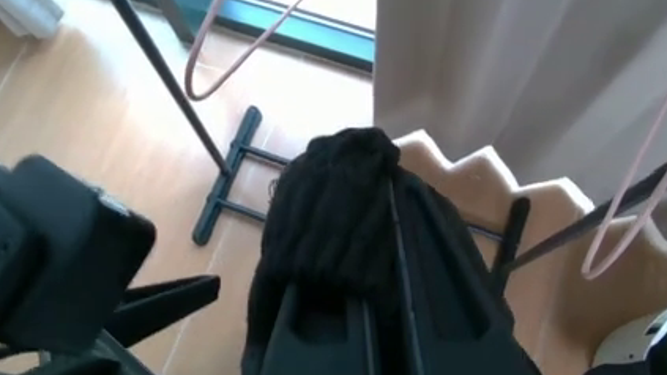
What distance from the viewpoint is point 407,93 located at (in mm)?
1130

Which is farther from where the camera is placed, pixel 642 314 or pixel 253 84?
pixel 253 84

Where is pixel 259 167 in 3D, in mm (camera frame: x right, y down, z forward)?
(-199, -52, 1394)

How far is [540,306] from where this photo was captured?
126.1 centimetres

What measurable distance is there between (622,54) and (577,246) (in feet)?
2.109

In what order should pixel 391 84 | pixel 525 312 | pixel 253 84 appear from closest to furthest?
pixel 391 84 < pixel 525 312 < pixel 253 84

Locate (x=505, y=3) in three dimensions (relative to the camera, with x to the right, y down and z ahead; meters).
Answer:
(0.258, -0.274, 0.774)

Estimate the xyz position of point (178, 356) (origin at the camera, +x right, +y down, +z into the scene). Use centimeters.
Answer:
(-38.5, 42.5, 126.7)

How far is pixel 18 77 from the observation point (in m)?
1.503

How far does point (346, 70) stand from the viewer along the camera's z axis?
1.450 metres

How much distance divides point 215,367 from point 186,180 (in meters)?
0.497

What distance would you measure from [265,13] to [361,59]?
1.005ft

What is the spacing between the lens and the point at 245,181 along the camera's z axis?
1.386 metres

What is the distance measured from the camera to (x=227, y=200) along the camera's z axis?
1.372 m

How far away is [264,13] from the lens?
4.753ft

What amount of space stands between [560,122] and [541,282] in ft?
1.493

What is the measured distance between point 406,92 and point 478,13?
0.313 m

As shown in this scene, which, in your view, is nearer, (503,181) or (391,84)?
(391,84)

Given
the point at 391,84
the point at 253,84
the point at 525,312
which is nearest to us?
the point at 391,84

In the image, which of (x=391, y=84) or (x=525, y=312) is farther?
(x=525, y=312)

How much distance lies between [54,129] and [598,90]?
136.7 centimetres

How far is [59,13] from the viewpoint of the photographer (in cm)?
149.5

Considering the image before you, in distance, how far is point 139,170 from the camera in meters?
1.405
